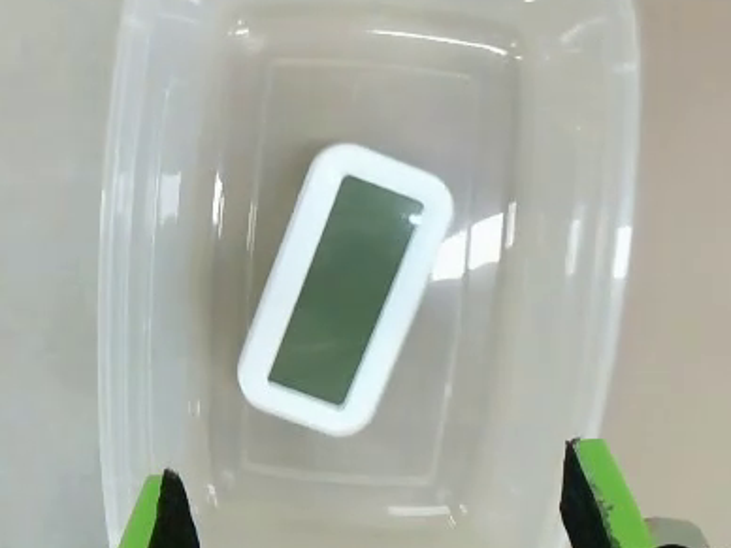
Of the point at 475,420 and the bare white clock at 347,289, the camera is farther from the point at 475,420.
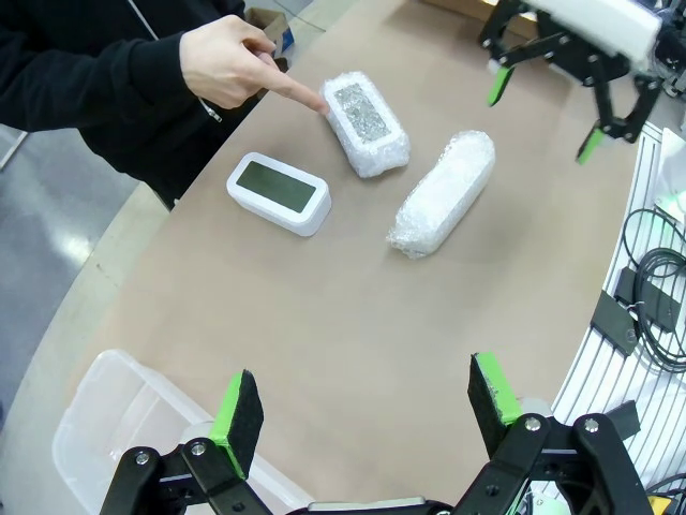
Of the point at 474,459 and the point at 362,160, the camera is farther from the point at 362,160.
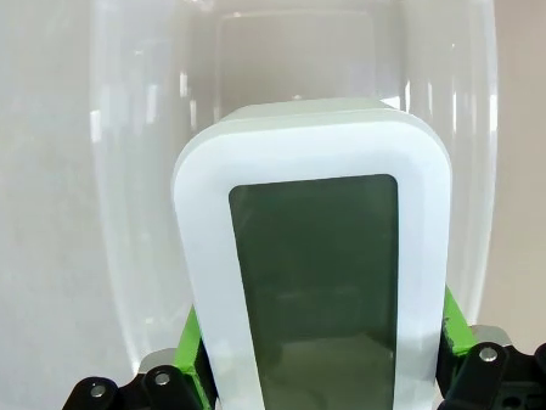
Of the point at 410,394 and the point at 382,144, the camera is farther from the point at 410,394.
